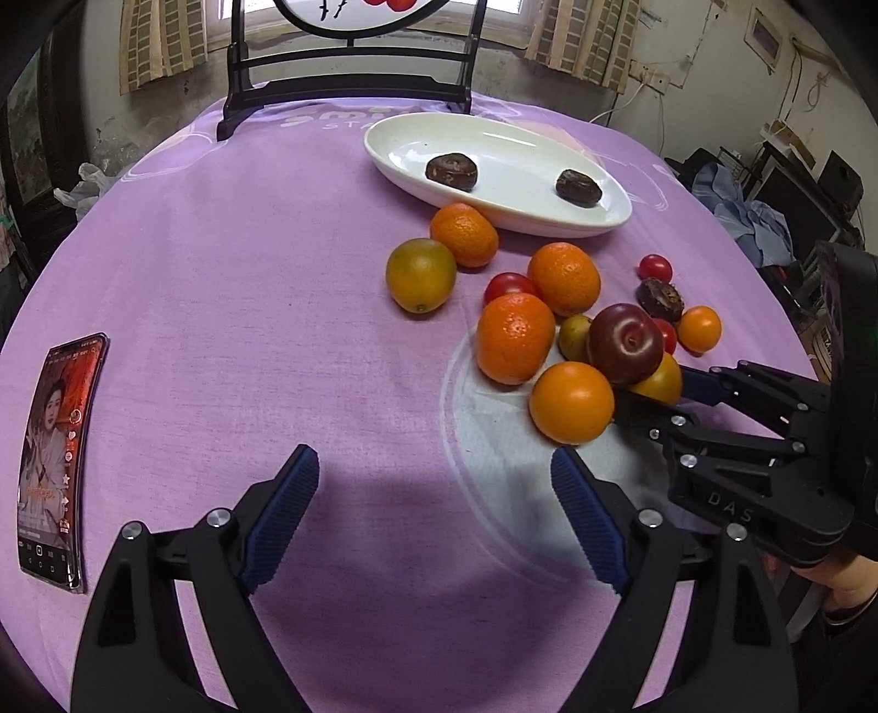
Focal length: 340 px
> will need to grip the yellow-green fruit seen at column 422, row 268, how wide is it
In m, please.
My estimate is 0.037 m.
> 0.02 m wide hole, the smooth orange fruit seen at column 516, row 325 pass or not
no
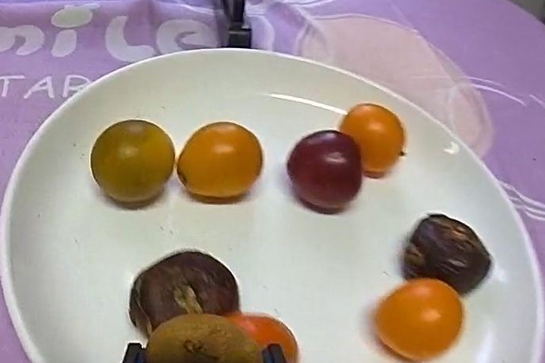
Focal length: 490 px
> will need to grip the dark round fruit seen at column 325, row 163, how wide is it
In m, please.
My estimate is 0.036 m.
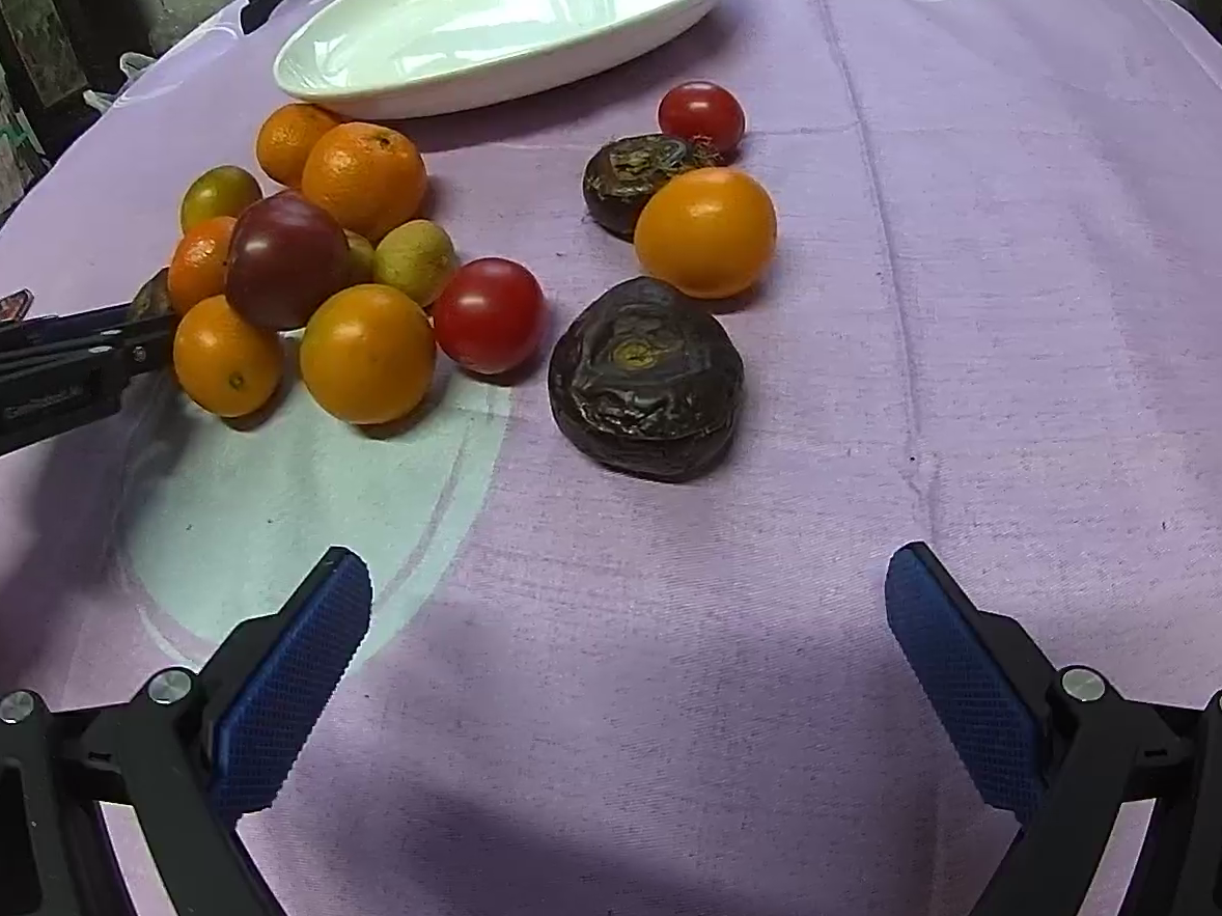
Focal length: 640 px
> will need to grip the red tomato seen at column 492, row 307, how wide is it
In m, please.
My estimate is 0.028 m.
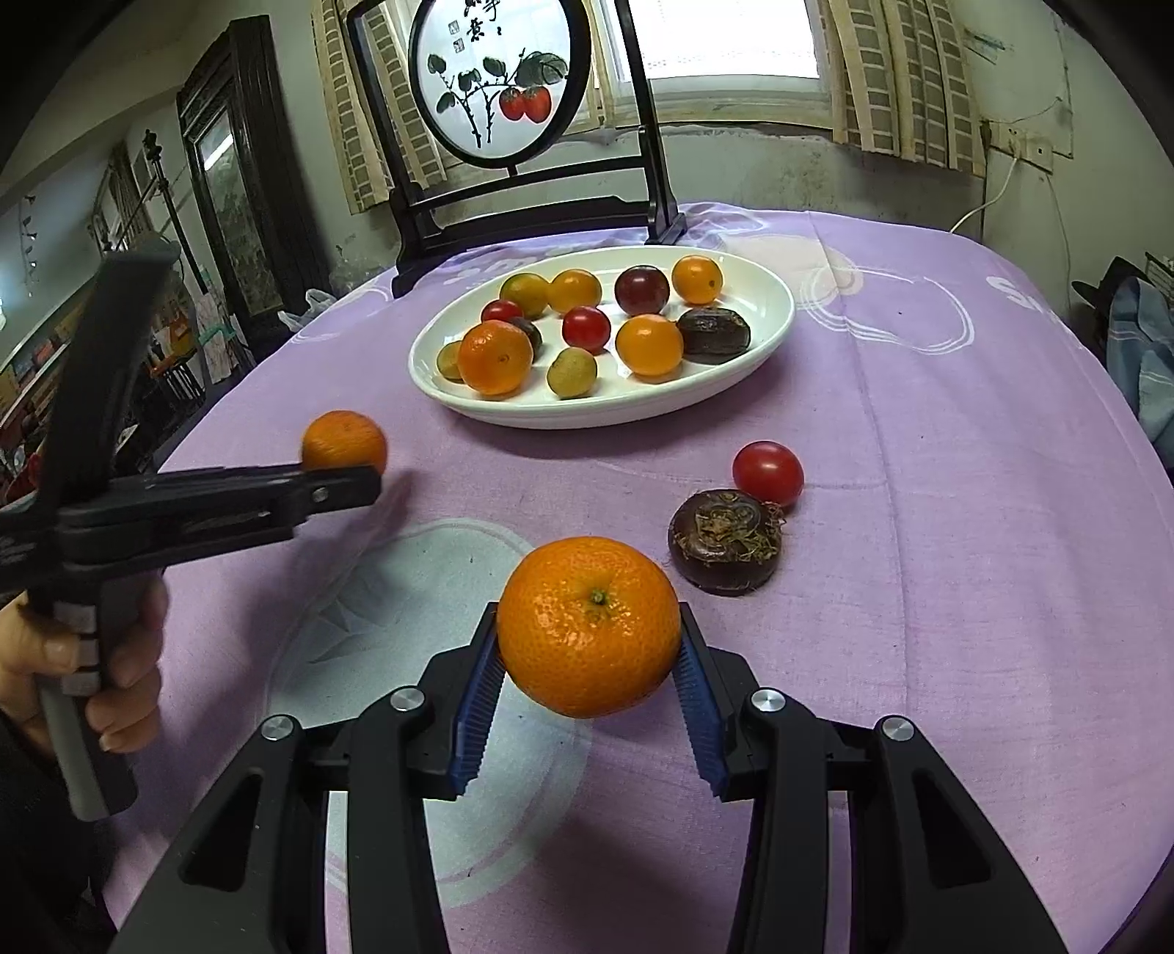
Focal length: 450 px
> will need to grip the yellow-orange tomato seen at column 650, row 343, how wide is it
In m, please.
My estimate is 0.036 m.
